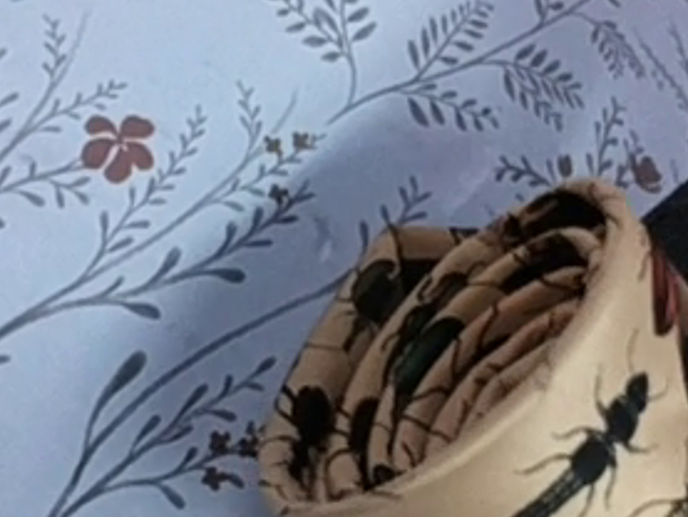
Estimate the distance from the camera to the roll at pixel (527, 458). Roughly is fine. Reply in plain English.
The camera sees the roll at pixel (527, 458) at a depth of 0.09 metres.

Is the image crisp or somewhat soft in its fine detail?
Somewhat soft

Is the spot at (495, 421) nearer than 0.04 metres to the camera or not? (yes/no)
No

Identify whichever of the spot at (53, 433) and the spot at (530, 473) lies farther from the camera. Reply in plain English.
Ranking the spot at (53, 433) and the spot at (530, 473) by depth, the farther comes out as the spot at (53, 433).

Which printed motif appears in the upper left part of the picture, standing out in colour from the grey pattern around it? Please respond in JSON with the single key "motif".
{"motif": "reddish flower"}

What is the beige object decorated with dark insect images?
A rolled-up piece of fabric

